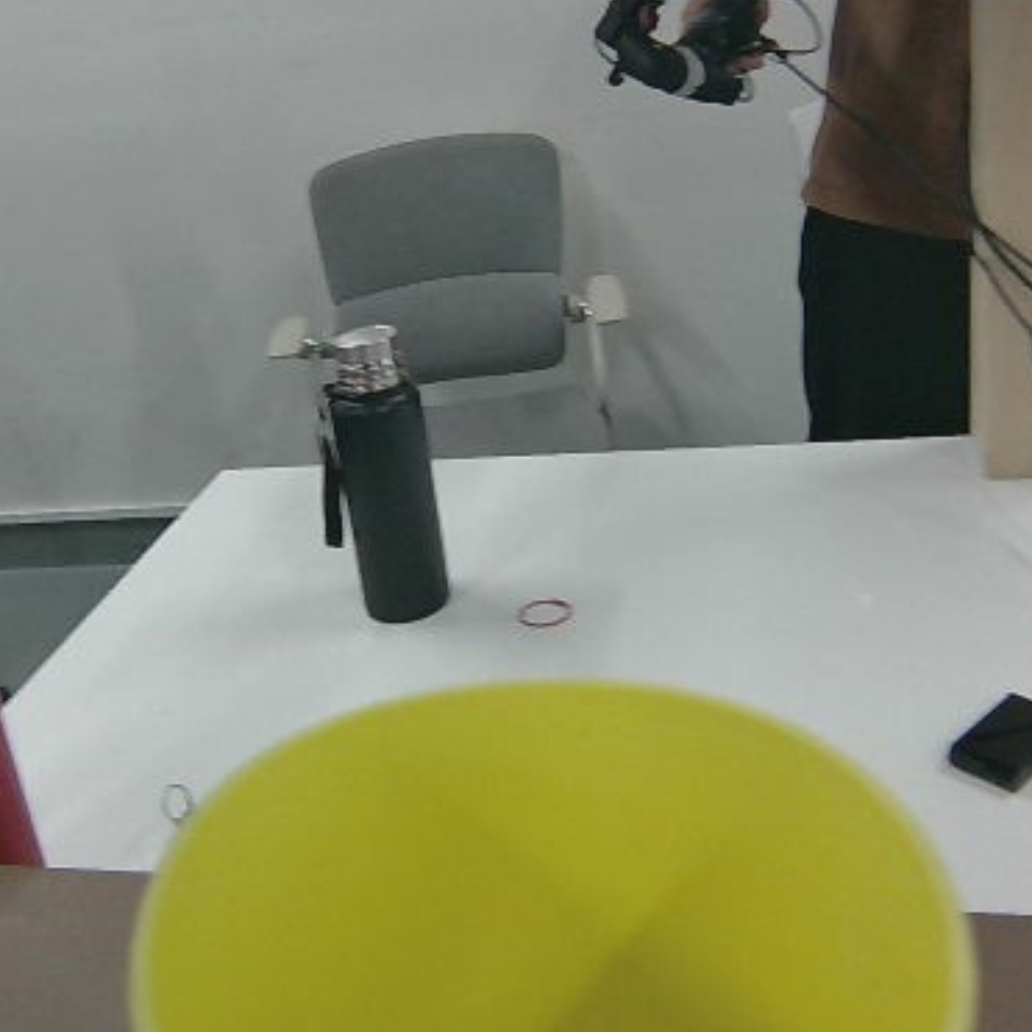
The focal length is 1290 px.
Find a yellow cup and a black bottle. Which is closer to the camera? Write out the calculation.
Yellow cup: at (518, 860), depth ~ 19.3 cm
Black bottle: at (376, 443), depth ~ 95.0 cm
Depths: 19.3 < 95.0
Closer: yellow cup
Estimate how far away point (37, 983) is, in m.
0.563
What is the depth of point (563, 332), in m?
2.242
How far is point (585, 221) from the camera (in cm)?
238.5
